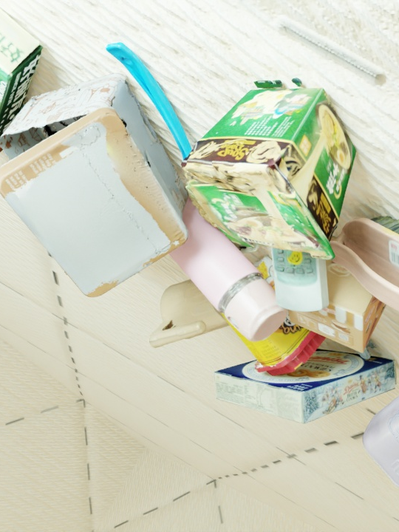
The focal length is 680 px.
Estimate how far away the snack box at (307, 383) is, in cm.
93.9
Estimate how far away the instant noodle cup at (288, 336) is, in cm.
87.2
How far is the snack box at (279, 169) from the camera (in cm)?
57.3
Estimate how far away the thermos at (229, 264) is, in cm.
79.5
